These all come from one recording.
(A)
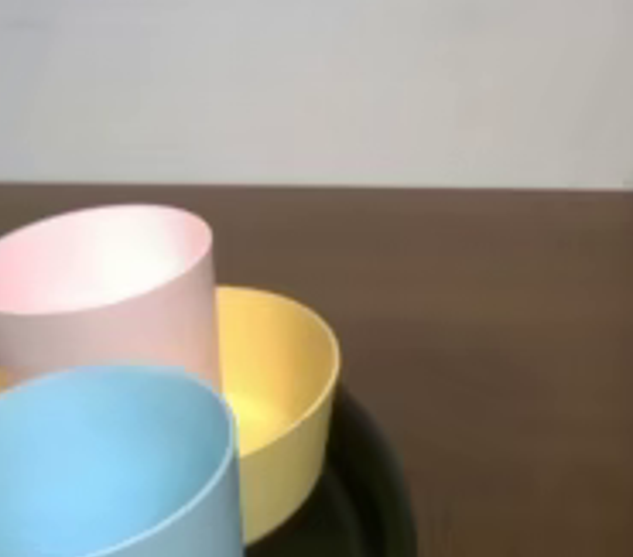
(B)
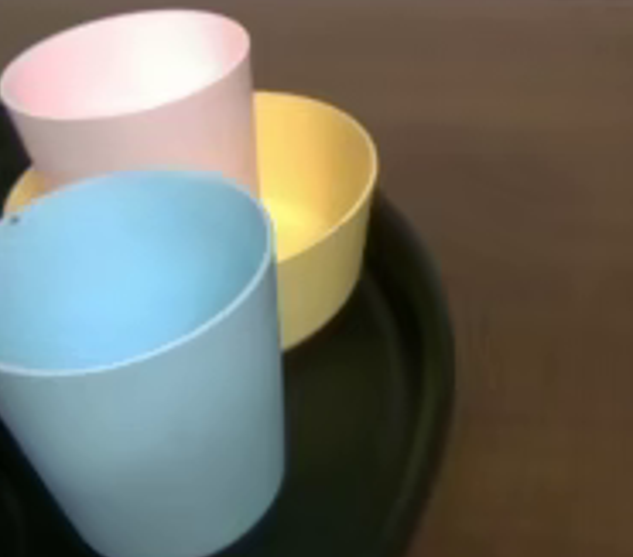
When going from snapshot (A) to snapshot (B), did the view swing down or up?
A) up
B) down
B) down
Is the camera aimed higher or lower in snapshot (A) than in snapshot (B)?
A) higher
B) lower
A) higher
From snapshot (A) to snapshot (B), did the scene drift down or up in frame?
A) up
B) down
A) up
